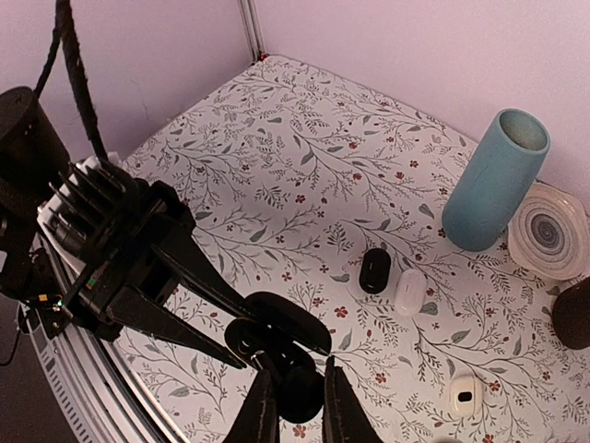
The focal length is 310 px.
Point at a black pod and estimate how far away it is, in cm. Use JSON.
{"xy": [375, 267], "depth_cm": 41.4}
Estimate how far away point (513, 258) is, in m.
0.39
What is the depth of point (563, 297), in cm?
33.9
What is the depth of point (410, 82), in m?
0.57
